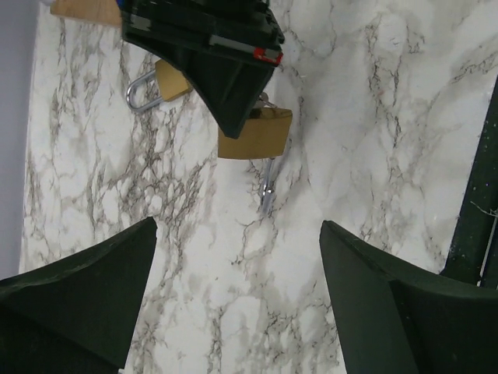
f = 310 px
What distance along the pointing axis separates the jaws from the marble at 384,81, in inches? 7.6 in.
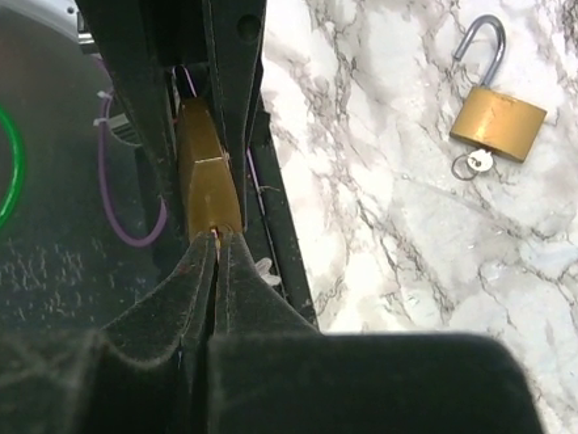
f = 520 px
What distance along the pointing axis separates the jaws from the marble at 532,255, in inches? 5.7 in.
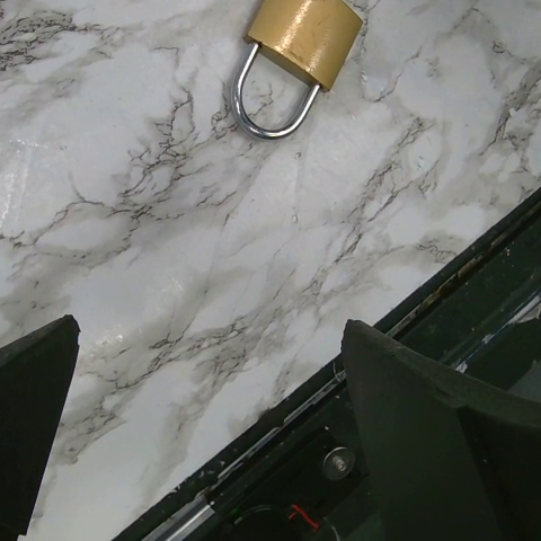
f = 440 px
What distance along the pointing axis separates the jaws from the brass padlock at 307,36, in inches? 8.4 in.
